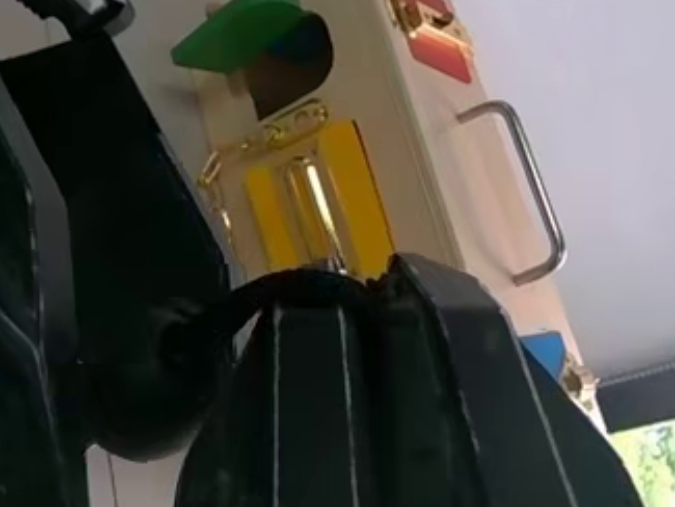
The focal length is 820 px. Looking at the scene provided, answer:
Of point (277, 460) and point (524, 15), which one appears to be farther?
point (524, 15)

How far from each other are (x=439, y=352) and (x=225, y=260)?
52 mm

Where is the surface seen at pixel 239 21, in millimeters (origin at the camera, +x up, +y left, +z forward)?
(118, 50, 409)

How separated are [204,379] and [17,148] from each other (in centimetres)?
3.1

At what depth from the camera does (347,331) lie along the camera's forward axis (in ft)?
0.259

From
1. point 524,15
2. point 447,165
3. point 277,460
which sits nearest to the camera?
point 277,460

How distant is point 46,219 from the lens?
0.242 feet

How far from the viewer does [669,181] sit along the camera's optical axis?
82.6 cm

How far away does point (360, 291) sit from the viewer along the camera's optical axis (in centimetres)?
8.5

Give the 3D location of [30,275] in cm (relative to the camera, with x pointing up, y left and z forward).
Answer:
(-0.2, 2.8, 7.2)

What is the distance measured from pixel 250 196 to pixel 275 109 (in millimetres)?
50

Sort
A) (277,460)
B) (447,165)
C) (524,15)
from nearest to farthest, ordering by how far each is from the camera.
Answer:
(277,460)
(447,165)
(524,15)

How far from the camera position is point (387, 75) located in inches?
16.18

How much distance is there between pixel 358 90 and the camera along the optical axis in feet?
1.368

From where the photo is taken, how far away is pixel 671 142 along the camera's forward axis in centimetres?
81.8

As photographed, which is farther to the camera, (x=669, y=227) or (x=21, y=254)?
(x=669, y=227)

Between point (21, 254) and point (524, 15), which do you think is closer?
point (21, 254)

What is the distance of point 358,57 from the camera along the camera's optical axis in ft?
1.373

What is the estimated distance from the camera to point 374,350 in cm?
7.9

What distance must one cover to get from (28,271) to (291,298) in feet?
0.084

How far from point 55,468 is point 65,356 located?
10 mm

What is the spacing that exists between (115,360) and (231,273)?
0.114 ft

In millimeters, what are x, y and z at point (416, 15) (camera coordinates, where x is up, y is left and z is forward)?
(133, -44, 453)
